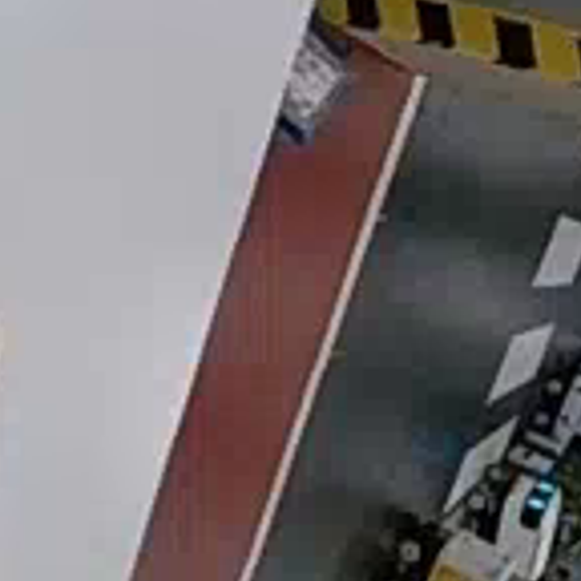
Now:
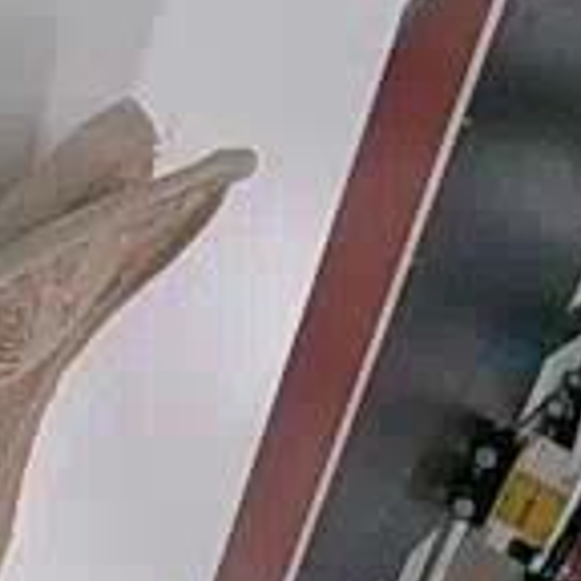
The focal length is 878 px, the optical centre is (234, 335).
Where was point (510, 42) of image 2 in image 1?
[421, 144]
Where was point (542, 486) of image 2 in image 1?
[466, 580]
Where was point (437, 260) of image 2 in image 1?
[356, 352]
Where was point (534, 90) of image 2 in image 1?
[445, 191]
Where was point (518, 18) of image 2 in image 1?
[428, 121]
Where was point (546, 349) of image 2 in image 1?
[467, 441]
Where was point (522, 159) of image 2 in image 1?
[437, 255]
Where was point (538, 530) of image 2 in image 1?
out of view
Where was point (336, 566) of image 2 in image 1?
out of view
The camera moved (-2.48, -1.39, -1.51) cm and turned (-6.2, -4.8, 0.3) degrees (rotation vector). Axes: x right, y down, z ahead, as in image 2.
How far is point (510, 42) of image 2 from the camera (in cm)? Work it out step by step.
Same point in image 1: (421, 144)
Lens distortion: small
Without the rotation = (421, 144) rotated by (6.2, 4.8, -0.3) degrees = (505, 35)
Parallax in y = 35 − 42 = -7 px, too small to triangulate
Estimated depth ≈ 313.4 cm
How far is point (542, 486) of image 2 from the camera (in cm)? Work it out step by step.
Same point in image 1: (466, 580)
Lens distortion: small
Without the rotation = (466, 580) rotated by (6.2, 4.8, -0.3) degrees = (541, 484)
Parallax in y = 484 − 486 = -2 px, too small to triangulate
Estimated depth ≈ 521.9 cm
